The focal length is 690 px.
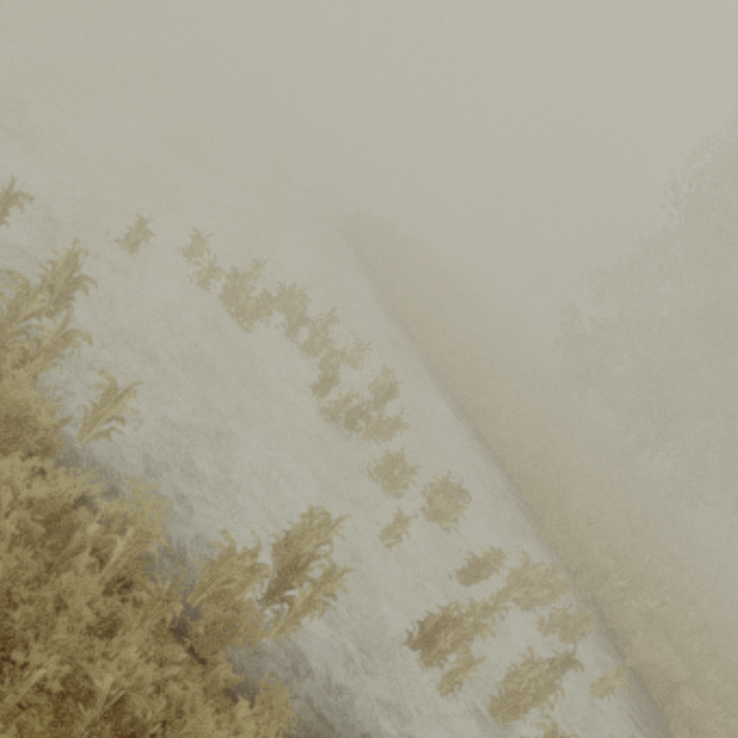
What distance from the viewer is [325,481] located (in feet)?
31.6

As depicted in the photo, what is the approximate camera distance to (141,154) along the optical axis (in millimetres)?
15464

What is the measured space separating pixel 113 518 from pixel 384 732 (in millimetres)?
3208

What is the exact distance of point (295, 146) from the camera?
111 feet

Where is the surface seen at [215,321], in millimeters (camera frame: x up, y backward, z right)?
(694, -11276, -2484)

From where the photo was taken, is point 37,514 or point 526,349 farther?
point 526,349

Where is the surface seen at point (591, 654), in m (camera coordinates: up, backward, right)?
(-4.97, -11.49, 3.85)

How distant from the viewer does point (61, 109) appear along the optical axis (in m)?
13.9

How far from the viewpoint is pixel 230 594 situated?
5147mm

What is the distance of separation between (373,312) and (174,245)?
7374mm

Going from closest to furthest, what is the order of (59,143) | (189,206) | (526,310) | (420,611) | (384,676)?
(384,676) < (420,611) < (59,143) < (189,206) < (526,310)

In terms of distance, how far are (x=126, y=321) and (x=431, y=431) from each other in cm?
761

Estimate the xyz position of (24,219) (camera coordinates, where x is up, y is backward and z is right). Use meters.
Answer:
(1.84, -9.10, -4.41)

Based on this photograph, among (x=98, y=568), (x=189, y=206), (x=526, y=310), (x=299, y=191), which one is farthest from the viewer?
(x=526, y=310)

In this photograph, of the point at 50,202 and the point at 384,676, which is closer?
the point at 384,676

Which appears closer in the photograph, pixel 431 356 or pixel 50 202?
pixel 50 202

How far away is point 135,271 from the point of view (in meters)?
10.5

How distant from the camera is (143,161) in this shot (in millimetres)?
15216

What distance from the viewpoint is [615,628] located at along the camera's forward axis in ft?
43.3

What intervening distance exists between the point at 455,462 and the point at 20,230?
908 centimetres
